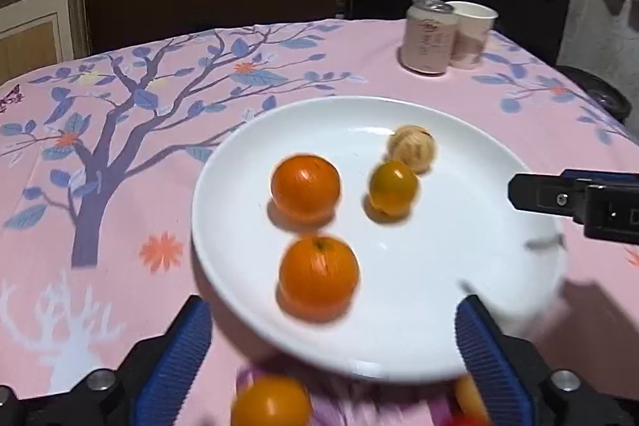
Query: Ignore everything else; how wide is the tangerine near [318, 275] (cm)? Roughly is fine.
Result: I'd say 4 cm.
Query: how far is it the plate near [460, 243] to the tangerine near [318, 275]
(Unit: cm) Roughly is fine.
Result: Around 12 cm.
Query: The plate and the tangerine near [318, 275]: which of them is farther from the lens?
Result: The farther one is the plate.
